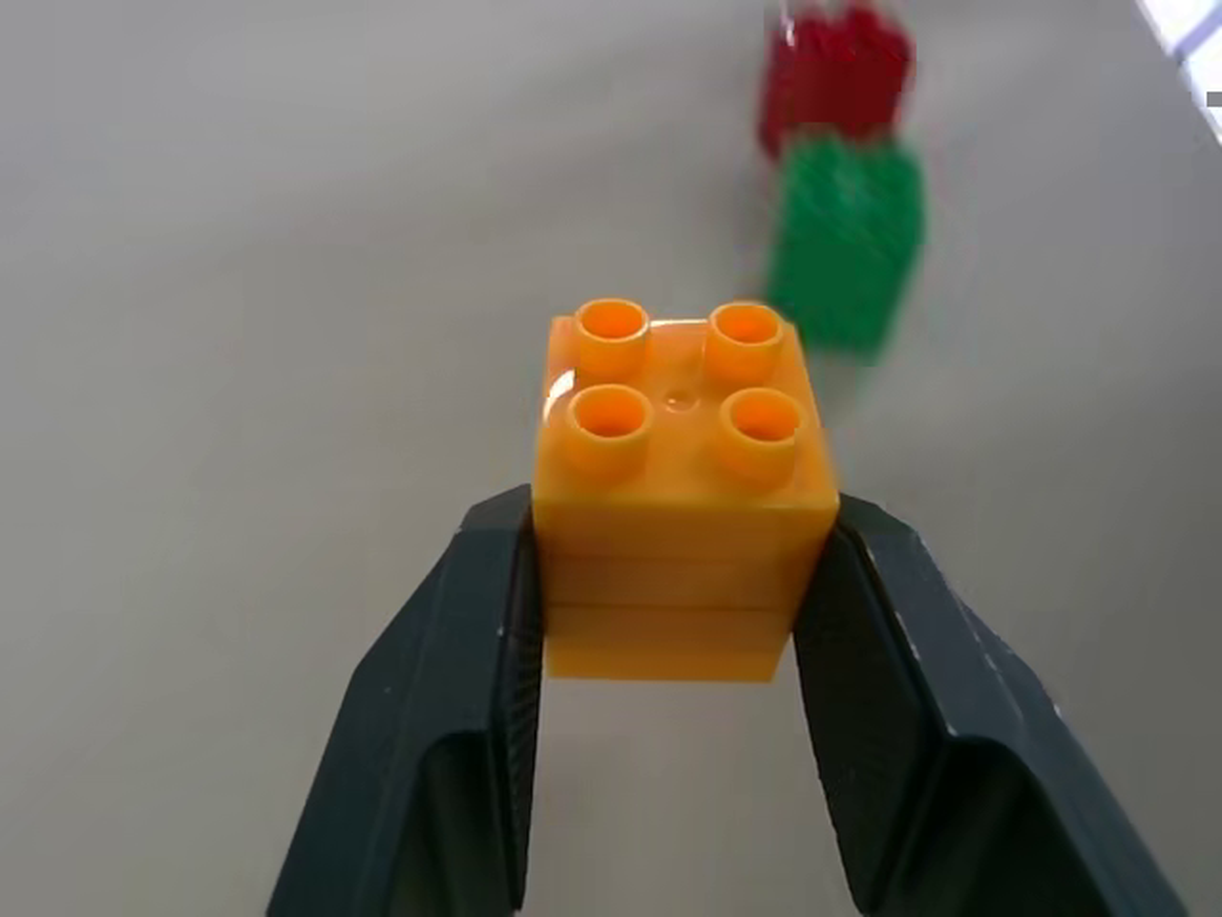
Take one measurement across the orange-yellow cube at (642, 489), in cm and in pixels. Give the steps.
True size: about 3.3 cm
Opposite edges: (533, 488), (837, 492)
Apparent size = sqrt((837 - 533)^2 + (492 - 488)^2) = 304 px
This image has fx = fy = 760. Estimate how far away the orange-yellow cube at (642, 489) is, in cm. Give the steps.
Depth = focal length * true size / apparent size = 760 * 3.3 / 304 = 8.2 cm
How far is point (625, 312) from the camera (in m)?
0.09
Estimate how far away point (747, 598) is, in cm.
8.9
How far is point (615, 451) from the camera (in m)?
0.08
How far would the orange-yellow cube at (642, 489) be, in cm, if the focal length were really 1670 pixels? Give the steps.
Depth = focal length * true size / apparent size = 1670 * 3.3 / 304 = 18.1 cm
